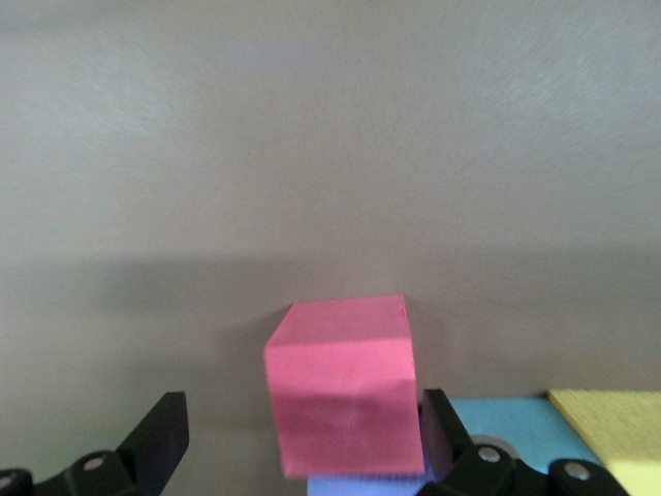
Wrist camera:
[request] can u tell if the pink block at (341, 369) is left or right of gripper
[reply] right
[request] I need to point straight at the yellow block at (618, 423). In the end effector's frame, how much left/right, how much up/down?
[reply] 0.141 m right, then 0.022 m down
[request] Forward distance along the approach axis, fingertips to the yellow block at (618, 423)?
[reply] 0.014 m
